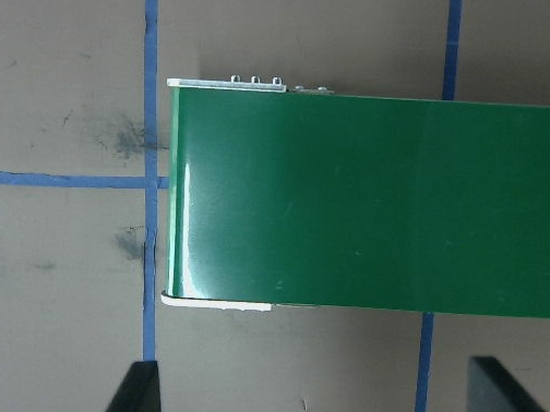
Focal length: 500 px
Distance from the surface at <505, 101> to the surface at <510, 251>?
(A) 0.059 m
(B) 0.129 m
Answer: B
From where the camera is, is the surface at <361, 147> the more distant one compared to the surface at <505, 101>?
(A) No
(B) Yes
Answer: A
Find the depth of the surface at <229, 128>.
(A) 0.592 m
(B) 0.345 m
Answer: B
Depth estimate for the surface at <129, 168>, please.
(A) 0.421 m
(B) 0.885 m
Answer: A
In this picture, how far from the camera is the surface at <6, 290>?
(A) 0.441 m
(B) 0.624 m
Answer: A
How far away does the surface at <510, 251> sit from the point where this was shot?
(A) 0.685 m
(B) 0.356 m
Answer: B
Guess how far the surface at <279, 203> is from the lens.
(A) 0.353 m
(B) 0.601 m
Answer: A
